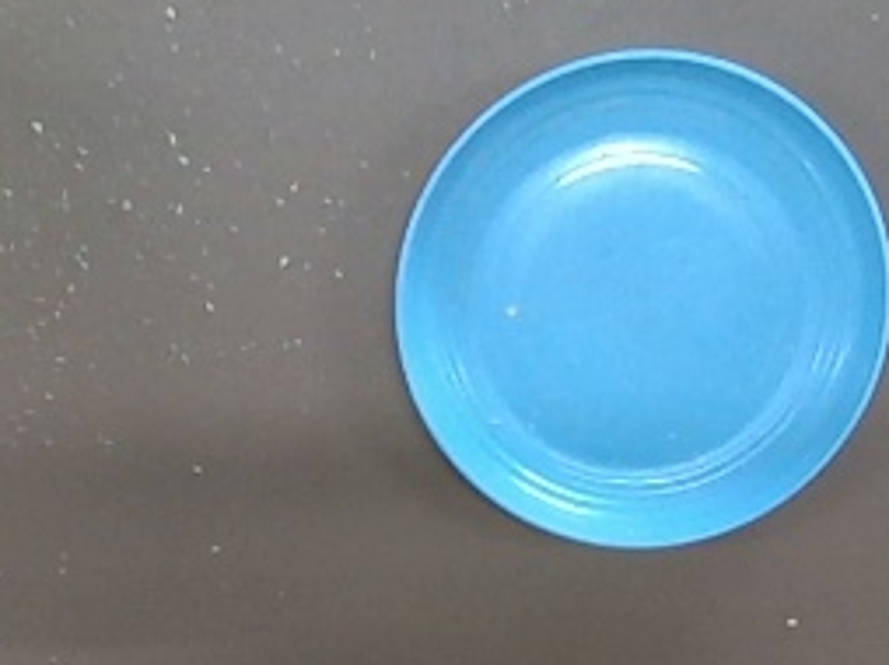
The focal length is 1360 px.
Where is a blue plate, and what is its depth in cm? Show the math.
Pixel: (649, 260)
Edges: (644, 54), (644, 544)
Apparent size = 544 - 54 = 490 px
Actual size ≈ 19.5 cm
Distance = focal length × actual size / apparent size = 1360 × 19.5 / 490 = 54.1 cm
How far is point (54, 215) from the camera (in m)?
0.553
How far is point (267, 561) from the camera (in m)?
0.594
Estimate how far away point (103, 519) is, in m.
0.588
